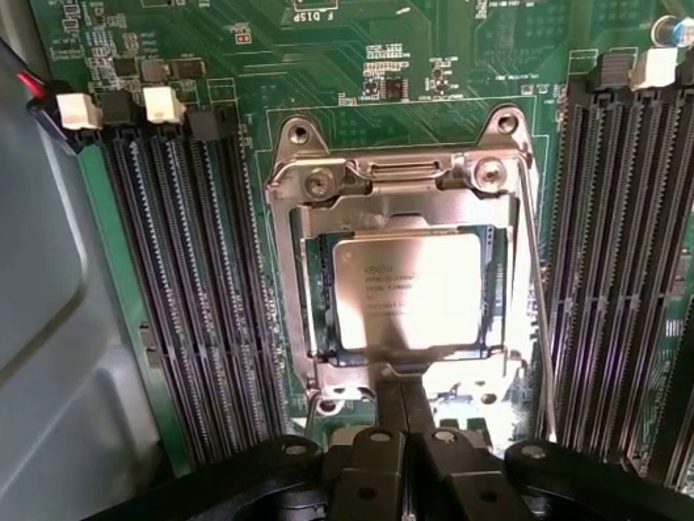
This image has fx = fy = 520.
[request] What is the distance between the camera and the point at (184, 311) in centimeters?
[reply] approximately 16.4 centimeters
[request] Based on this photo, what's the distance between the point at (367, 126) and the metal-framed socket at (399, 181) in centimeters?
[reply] approximately 1.7 centimeters
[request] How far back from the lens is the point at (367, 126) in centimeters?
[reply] approximately 14.0 centimeters
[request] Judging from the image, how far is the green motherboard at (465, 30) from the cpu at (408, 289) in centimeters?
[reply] approximately 7.2 centimeters
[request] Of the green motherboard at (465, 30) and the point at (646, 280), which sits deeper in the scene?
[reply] the point at (646, 280)
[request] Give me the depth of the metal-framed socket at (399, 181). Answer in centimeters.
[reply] approximately 14.1 centimeters
